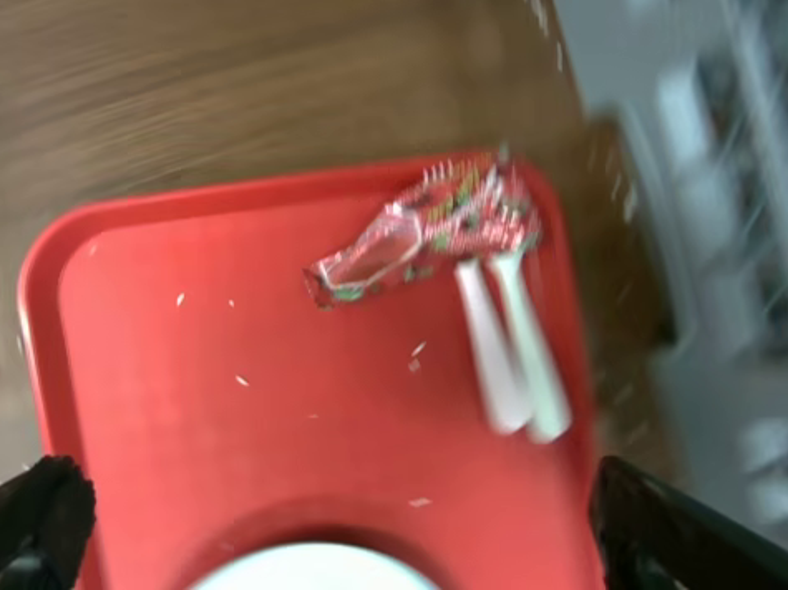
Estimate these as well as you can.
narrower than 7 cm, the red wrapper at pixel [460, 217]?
Yes.

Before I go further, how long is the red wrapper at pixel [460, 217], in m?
0.116 m.

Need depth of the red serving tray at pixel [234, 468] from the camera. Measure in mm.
300 mm.

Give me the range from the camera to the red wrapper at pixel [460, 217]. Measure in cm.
30.1 cm.

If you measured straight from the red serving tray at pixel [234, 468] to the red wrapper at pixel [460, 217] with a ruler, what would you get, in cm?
18.8 cm.

